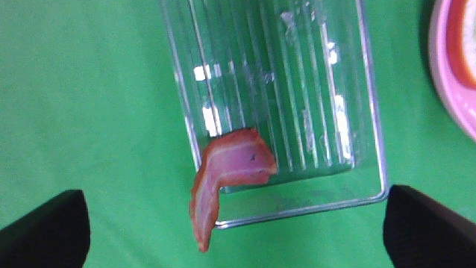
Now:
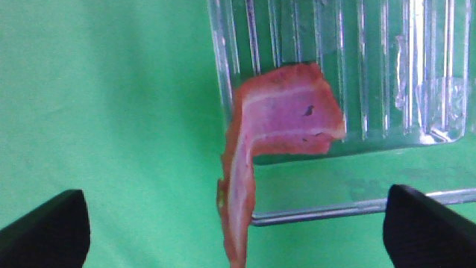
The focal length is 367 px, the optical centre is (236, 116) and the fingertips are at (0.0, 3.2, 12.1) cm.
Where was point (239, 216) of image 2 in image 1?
[205, 222]
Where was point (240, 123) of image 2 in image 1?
[205, 169]
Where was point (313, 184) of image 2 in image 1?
[260, 202]
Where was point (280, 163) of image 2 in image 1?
[239, 191]
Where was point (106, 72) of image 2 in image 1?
[122, 141]
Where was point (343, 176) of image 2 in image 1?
[276, 197]
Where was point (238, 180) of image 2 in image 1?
[204, 202]
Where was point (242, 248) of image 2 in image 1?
[207, 237]
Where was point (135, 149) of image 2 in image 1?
[142, 188]
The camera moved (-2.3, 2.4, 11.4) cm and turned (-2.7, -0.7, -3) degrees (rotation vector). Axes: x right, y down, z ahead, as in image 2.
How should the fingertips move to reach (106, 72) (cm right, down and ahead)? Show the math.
Match in image 1: (122, 141)
Lens distortion: small
Corrected for the turn = (122, 141) rotated by (2.7, 0.7, 3) degrees = (126, 118)
Shift in y = 118 − 72 = 46 px
Pixels from centre = 118 − 116 = 2 px
Depth = (focal length × move down − pixels from centre × move ahead) / shift = (367 × 2.4 − 2 × 11.4) / 46 = (880.8 − 22.8) / 46 = 858 / 46 = 18.7 cm
Right of the camera = (x − centre x) × depth / focal length = (106 − 236) × 18.7 / 367 = -6.6 cm
Down from the camera = (y − centre y) × depth / focal length = (72 − 116) × 18.7 / 367 = -2.2 cm
Offset = (right, down, depth) − fingertips = (-6.6, -2.2, 18.7) − (0.0, 3.2, 12.1) = (-6.6, -5.4, 6.6) cm
Between the fingers? no
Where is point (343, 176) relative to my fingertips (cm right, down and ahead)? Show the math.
Match in image 1: (276, 197)
Lens distortion: small
Corrected for the turn = (276, 197) rotated by (2.7, 0.7, 3) degrees = (276, 181)
Shift in x = 276 − 343 = -67 px
Pixels from centre = 276 − 236 = 40 px
Depth = (focal length × move right − pixels from centre × move ahead) / shift = (367 × (-2.3) − 40 × 11.4) / (-67) = (-844.1 − 456) / (-67) = -1300.1 / (-67) = 19.4 cm
Right of the camera = (x − centre x) × depth / focal length = (343 − 236) × 19.4 / 367 = 5.7 cm
Down from the camera = (y − centre y) × depth / focal length = (176 − 116) × 19.4 / 367 = 3.2 cm
Offset = (right, down, depth) − fingertips = (5.7, 3.2, 19.4) − (0.0, 3.2, 12.1) = (5.7, 0.0, 7.3) cm
Between the fingers? no
